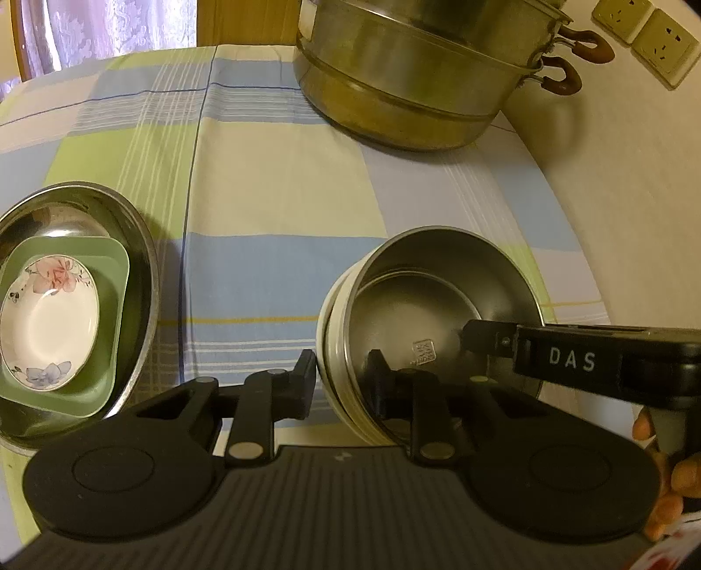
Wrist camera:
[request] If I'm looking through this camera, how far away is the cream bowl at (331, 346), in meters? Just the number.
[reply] 0.133
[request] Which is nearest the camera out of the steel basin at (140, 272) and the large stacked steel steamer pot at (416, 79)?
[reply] steel basin
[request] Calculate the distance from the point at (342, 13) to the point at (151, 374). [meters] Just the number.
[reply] 0.322
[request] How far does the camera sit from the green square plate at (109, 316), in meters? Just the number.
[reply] 0.191
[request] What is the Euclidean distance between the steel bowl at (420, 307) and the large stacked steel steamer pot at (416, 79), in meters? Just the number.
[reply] 0.202
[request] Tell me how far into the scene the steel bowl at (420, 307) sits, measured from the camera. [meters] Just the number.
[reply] 0.187
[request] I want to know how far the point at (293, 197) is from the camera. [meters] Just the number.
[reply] 0.282
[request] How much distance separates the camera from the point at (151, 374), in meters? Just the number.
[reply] 0.192
